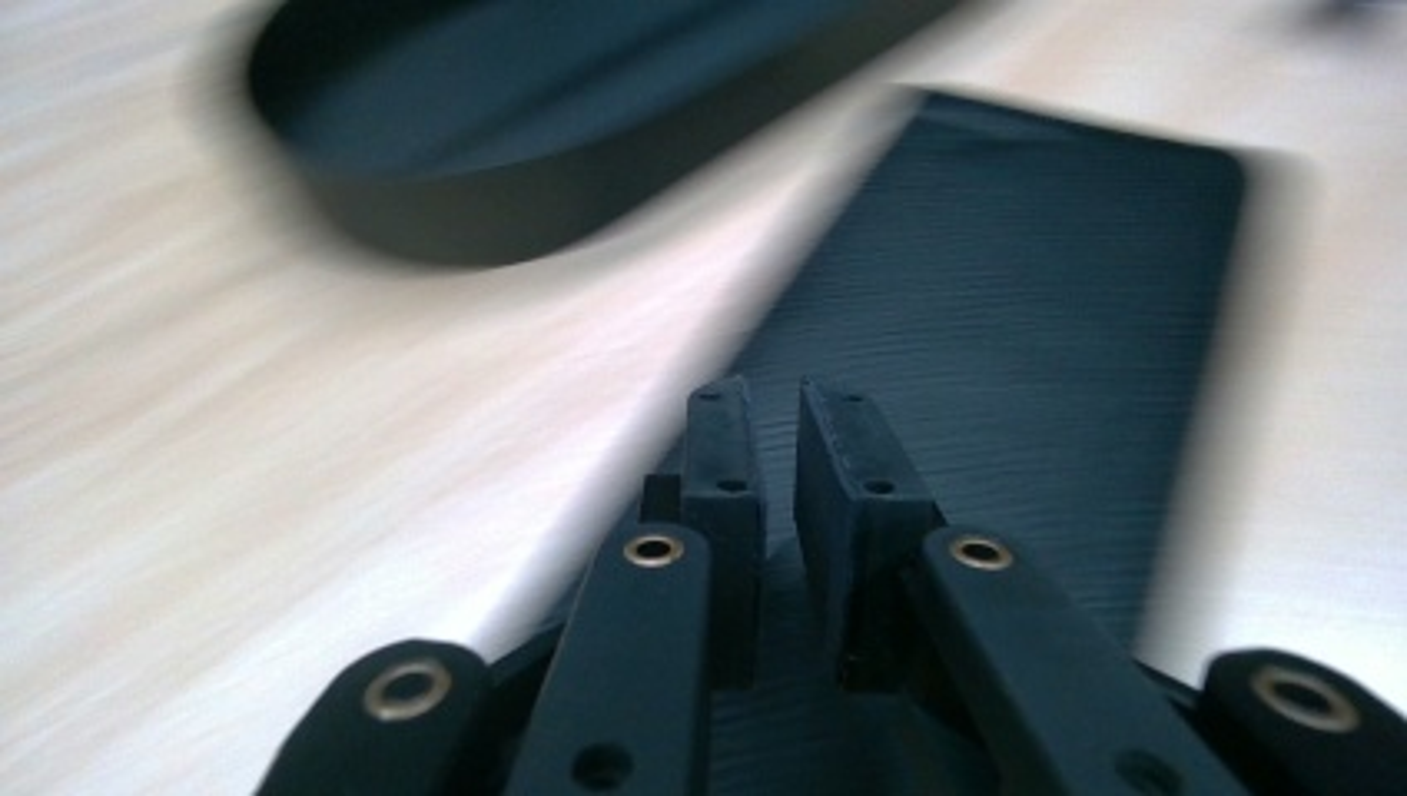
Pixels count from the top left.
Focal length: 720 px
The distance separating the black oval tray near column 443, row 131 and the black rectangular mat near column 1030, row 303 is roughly 18.4 cm.
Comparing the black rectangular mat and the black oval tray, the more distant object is the black oval tray.
